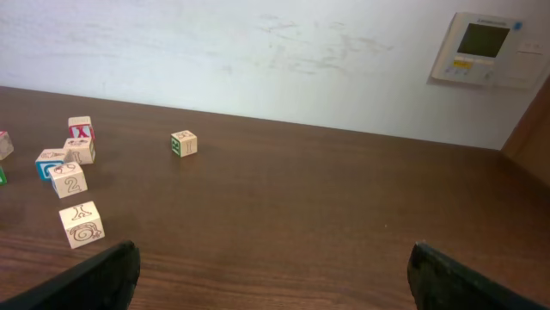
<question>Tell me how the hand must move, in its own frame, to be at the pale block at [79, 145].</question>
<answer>left: 27.1 cm, then down: 7.7 cm, then forward: 28.2 cm</answer>
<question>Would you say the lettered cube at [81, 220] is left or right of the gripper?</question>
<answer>left</answer>
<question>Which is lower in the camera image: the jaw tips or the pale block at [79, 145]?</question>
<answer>the jaw tips</answer>
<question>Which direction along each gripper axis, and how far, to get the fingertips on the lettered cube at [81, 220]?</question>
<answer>left: 19.0 cm, then down: 10.1 cm, then forward: 14.8 cm</answer>
